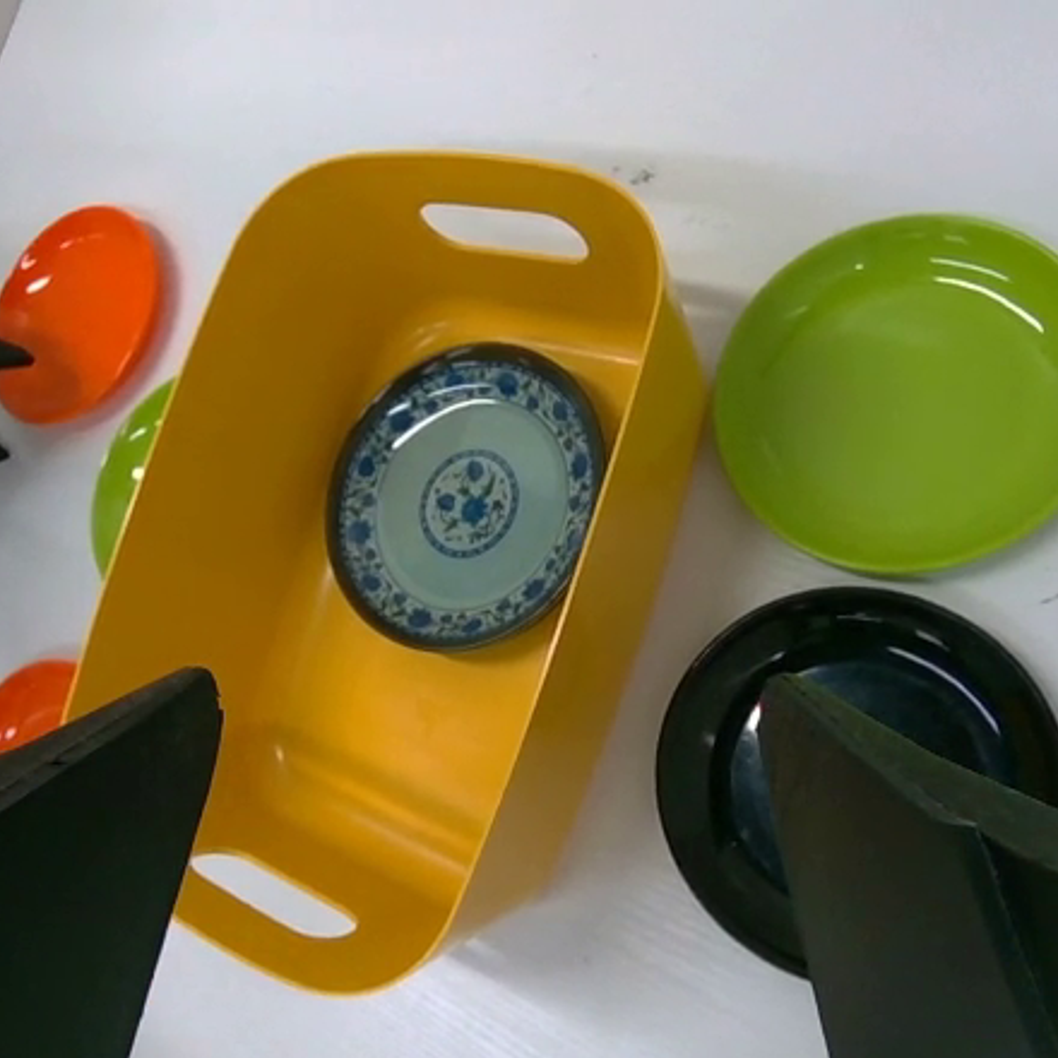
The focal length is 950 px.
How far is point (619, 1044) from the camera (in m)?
0.389
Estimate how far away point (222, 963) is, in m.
0.479
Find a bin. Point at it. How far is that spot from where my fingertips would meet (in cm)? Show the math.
Where the fingertips would meet: at (484, 691), depth ≈ 14.9 cm
Bin: at (383, 797), depth ≈ 45.9 cm
Forward = object depth - fingertip depth = 45.9 - 14.9 = 31.0 cm
Right of the fingertips ≈ -6.1 cm
Down from the fingertips ≈ 9.1 cm
Total distance = √(forward² + right² + down²) = √(31.0² + (-6.1)² + 9.1²) = 32.9 cm
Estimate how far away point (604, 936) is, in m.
0.400
